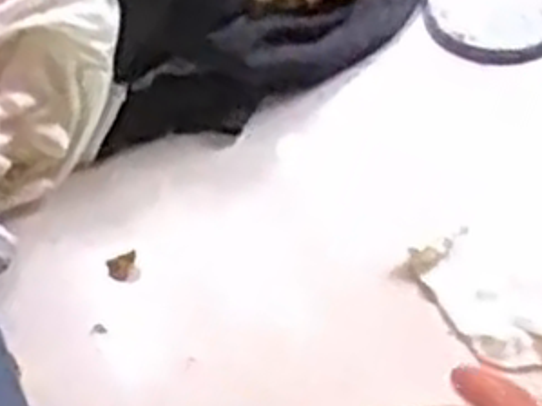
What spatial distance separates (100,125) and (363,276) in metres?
0.267

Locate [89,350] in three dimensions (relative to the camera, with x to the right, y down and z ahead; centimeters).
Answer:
(-14.1, 11.5, 99.2)

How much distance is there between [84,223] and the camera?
105.8 centimetres

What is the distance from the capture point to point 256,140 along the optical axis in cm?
112.7

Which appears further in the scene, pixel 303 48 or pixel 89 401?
pixel 303 48

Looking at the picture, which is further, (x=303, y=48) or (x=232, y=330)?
(x=303, y=48)

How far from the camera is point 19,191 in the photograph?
1079 mm

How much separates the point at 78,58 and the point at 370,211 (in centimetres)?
27.0

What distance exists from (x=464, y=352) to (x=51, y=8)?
1.444 feet

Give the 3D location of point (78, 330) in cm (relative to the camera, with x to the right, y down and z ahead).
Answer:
(-15.1, 10.1, 100.2)

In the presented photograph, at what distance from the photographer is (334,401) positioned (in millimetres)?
938

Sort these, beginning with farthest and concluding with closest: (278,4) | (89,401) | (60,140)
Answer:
(278,4) > (60,140) > (89,401)

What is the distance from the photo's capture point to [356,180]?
1.084m

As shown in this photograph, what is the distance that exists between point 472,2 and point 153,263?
0.432 m

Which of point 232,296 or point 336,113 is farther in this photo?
point 336,113

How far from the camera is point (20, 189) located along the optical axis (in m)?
1.079

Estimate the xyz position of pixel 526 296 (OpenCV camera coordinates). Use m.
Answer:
(0.203, 0.074, 0.988)

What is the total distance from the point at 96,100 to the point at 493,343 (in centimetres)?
38.7

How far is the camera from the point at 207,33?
43.45 inches

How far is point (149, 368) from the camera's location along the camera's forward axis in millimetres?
982

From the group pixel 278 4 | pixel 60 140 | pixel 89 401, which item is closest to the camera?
pixel 89 401

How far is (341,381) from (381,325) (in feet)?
0.199

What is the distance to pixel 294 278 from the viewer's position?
1.022 metres
